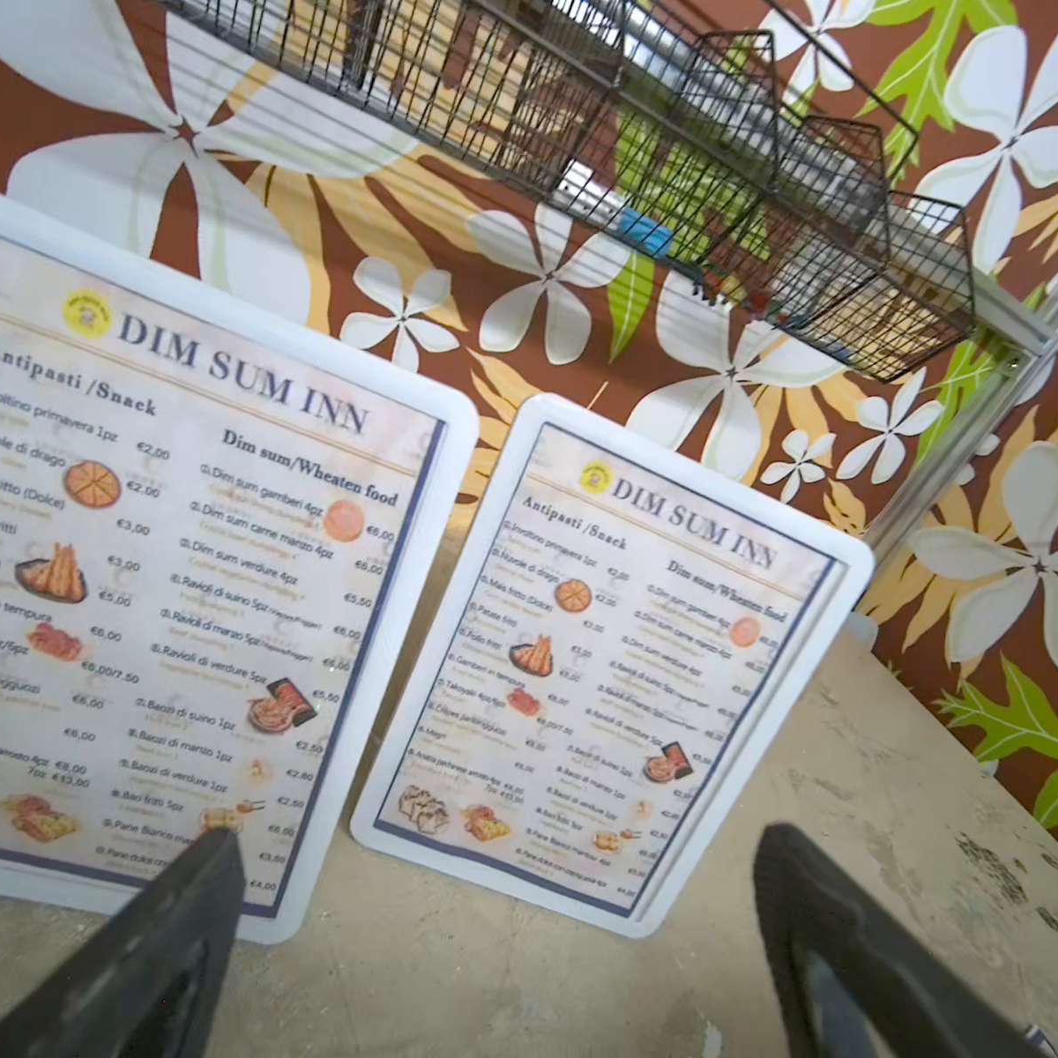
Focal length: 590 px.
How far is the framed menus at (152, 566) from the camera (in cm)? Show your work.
Actual span ≈ 21.6 cm
Edges: (86, 908), (207, 287)
Span in pixels = √((207 − 86)² + (908 − 287)²) = 633 px
Distance = focal length × actual span / span in pixels = 590 × 21.6 / 633 = 20.1 cm
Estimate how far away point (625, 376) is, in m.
0.577
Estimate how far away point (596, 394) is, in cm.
57.9
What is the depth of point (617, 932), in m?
0.310
